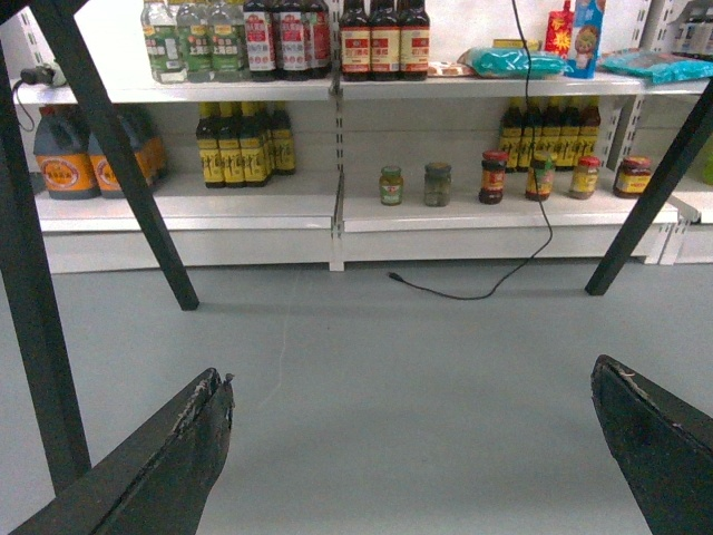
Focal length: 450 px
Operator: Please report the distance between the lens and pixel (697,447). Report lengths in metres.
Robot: 0.07
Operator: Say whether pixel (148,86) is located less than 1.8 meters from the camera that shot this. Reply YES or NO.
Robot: YES.
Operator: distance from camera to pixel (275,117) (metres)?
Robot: 1.39
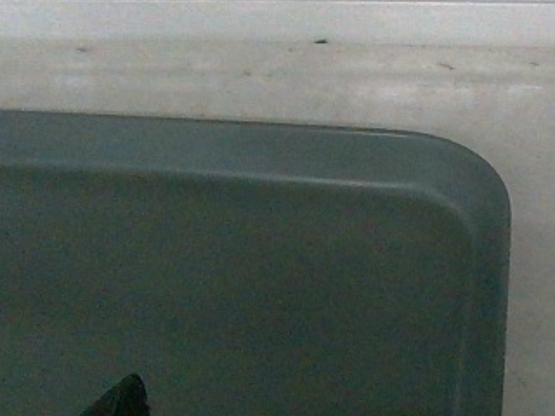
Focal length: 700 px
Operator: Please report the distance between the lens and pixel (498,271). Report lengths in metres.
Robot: 0.19
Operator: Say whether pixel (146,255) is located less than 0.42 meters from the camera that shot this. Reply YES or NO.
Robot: YES.
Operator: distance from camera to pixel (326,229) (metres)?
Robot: 0.22
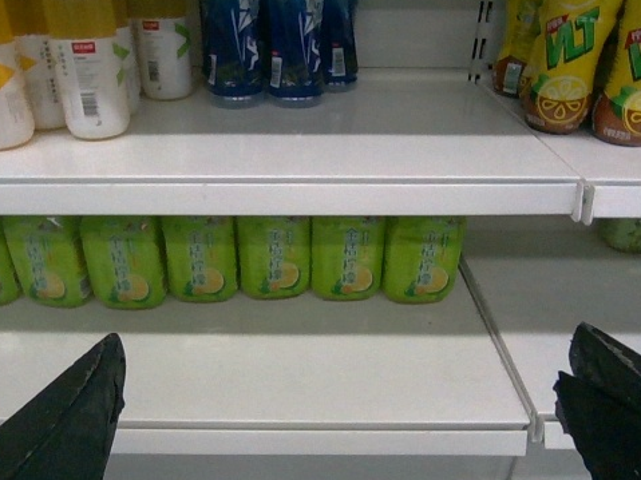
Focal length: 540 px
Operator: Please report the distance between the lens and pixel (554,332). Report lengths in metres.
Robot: 0.72
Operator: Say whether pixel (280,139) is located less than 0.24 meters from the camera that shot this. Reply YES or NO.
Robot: NO.
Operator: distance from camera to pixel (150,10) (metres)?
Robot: 0.62
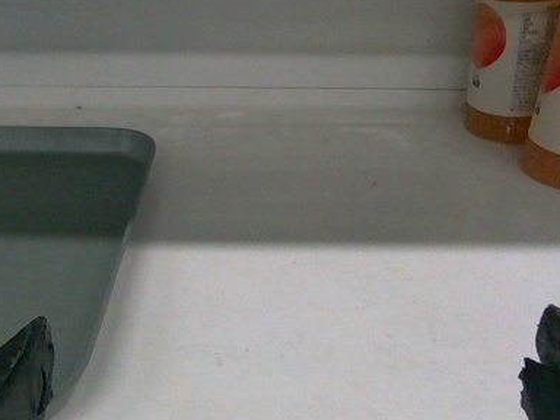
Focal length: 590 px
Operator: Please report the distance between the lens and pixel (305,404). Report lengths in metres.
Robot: 0.24
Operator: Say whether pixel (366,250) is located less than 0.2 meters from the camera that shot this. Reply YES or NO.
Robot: NO.
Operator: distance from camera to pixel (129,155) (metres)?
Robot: 0.41
